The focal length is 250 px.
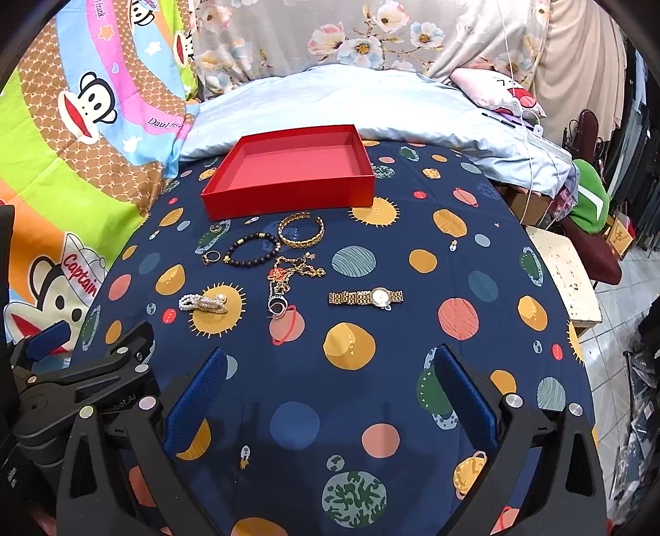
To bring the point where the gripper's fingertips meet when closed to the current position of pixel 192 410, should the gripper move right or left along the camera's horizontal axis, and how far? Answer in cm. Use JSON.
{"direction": "left", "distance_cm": 5.3}

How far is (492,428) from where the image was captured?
0.195ft

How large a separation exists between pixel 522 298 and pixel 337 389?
23.9cm

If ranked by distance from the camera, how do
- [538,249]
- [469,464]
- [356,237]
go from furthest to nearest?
[538,249], [356,237], [469,464]

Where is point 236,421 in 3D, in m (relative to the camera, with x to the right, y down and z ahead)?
(-0.083, 0.125, 0.186)

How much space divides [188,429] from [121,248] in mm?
443

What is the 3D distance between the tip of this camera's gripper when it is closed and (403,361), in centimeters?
11.4

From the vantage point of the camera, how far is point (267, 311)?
0.256 m

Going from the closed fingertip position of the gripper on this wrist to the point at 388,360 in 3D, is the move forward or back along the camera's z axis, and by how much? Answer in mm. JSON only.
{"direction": "forward", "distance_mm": 87}

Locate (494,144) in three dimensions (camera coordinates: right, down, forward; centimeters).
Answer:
(41.9, -34.1, 49.2)

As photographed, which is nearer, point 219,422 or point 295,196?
point 219,422

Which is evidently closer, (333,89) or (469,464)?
(469,464)

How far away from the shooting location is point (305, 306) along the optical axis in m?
0.258

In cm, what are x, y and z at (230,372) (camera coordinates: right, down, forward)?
(-9.4, 8.9, 21.4)

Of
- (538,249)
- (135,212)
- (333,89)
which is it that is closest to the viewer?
(135,212)

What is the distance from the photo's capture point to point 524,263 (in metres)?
0.278

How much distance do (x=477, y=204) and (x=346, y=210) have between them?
222 mm

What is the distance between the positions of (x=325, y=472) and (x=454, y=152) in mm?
627

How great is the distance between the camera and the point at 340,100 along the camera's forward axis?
2.157 ft

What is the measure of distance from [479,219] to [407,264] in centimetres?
16.2

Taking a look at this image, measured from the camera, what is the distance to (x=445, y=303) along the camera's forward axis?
24.9 centimetres

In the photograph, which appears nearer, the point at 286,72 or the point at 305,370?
the point at 305,370

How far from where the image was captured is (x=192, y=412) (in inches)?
2.93

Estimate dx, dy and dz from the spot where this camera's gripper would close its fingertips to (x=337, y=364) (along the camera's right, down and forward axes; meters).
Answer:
(0.004, 0.040, 0.089)

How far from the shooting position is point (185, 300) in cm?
26.7

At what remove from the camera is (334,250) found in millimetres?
304

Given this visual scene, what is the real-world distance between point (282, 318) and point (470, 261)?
9.15 inches
